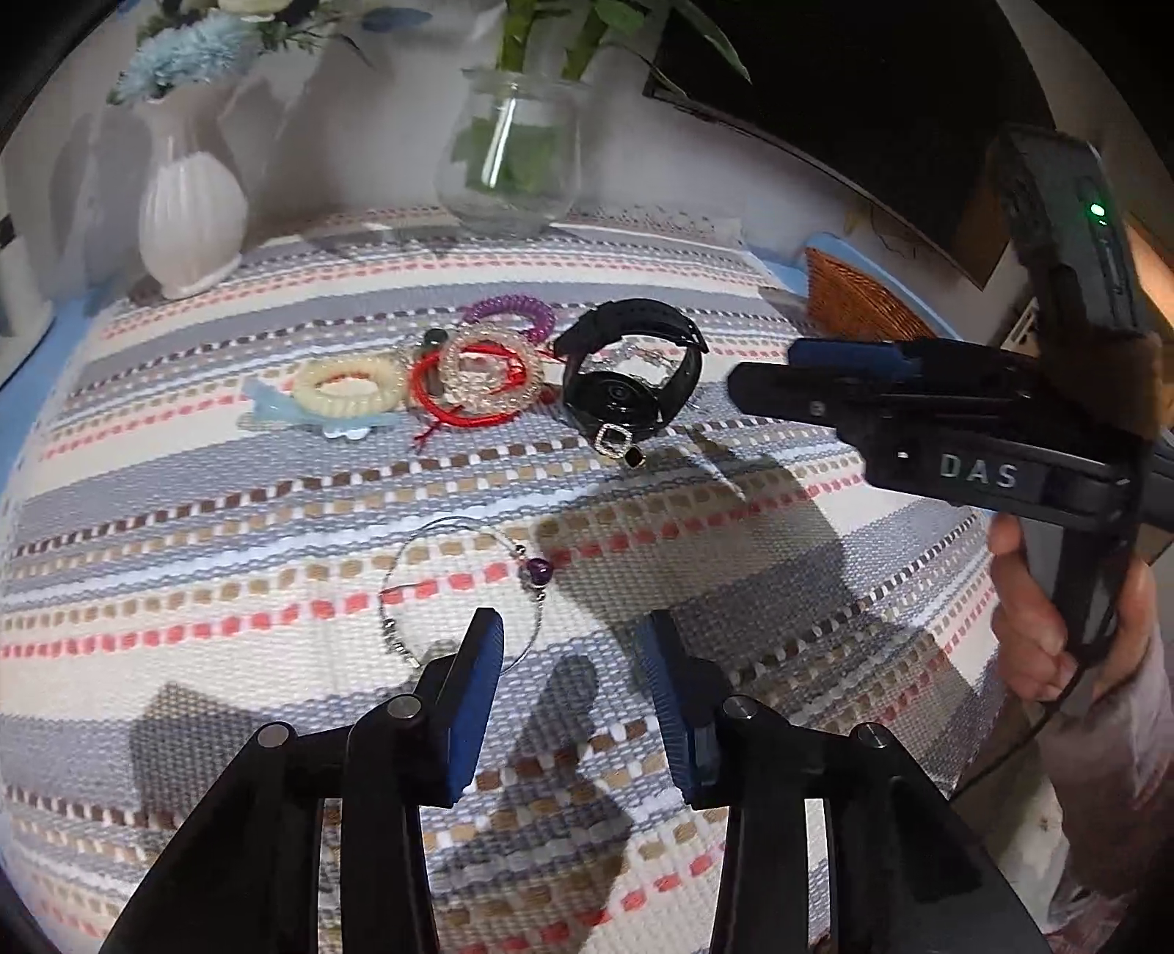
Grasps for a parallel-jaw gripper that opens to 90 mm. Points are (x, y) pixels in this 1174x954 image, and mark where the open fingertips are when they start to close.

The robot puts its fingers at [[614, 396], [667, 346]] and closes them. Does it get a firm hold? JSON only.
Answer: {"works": true}

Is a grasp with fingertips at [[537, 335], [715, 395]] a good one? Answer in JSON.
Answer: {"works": true}

